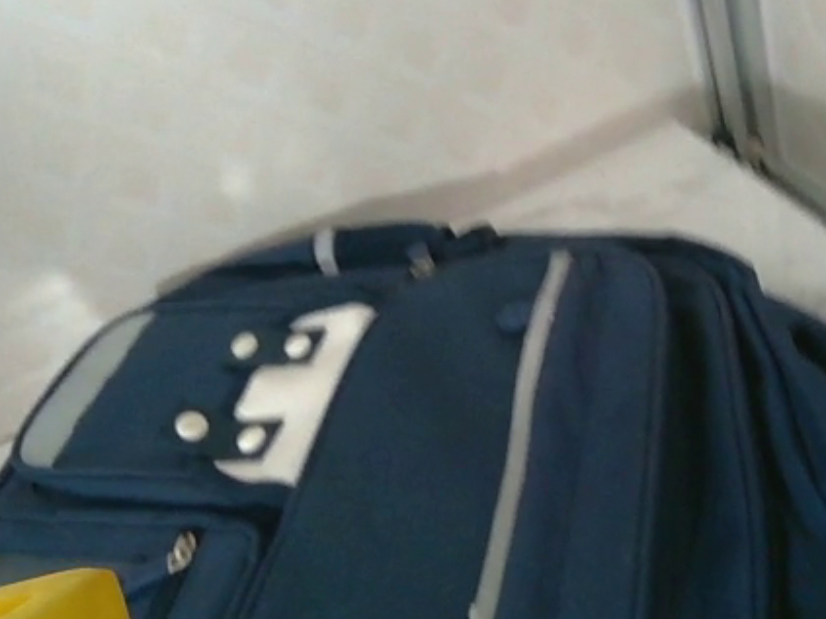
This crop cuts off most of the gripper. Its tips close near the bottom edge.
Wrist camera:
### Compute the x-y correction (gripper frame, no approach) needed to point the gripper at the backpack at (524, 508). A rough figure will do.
1 cm to the right, then 10 cm down

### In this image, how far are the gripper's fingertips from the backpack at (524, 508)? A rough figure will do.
17 cm

